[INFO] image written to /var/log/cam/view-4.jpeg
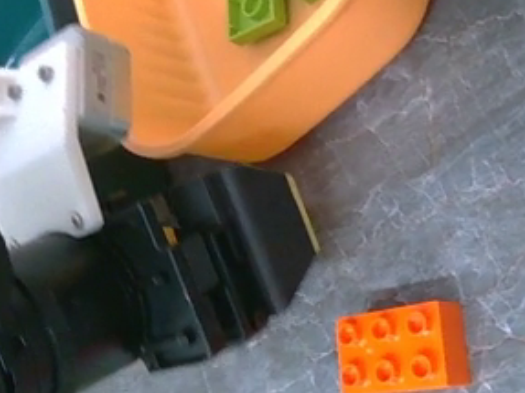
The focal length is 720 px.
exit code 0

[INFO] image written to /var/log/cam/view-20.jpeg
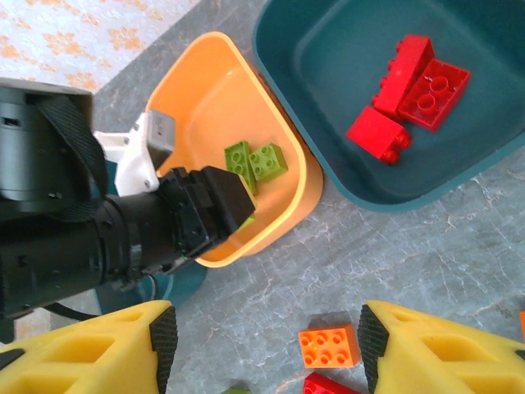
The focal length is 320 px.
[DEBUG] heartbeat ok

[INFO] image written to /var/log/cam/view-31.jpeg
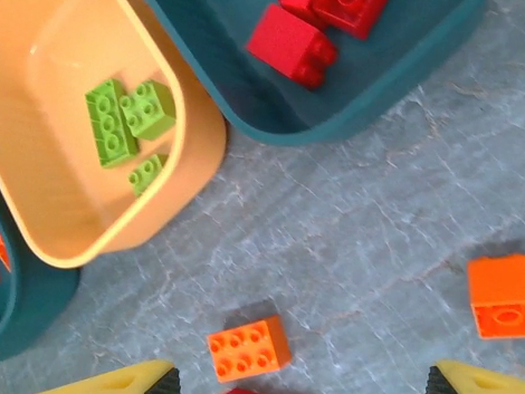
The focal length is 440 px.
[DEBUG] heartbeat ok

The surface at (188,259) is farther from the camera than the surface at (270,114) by 5.1 cm.
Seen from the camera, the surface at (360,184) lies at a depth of 26.8 cm.
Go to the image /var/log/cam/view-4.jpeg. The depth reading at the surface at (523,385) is 24.8 cm.
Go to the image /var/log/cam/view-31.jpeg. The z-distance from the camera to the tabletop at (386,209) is 25.9 cm.
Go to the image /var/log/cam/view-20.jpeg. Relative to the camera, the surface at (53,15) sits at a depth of 45.8 cm.
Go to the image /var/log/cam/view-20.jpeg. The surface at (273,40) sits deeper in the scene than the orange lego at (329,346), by 4.6 cm.
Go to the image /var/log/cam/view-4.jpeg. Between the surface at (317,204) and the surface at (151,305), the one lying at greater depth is the surface at (317,204).
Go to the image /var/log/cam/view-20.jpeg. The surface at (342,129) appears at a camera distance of 31.6 cm.
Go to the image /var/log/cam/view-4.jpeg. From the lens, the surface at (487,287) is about 26.5 cm away.
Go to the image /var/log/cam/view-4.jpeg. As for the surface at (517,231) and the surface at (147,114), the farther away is the surface at (147,114).
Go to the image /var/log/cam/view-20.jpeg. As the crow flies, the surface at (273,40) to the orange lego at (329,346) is 30.3 cm.
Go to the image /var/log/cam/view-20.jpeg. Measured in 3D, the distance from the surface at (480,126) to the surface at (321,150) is 12.6 cm.
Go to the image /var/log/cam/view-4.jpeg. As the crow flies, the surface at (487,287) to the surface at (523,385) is 3.8 cm.
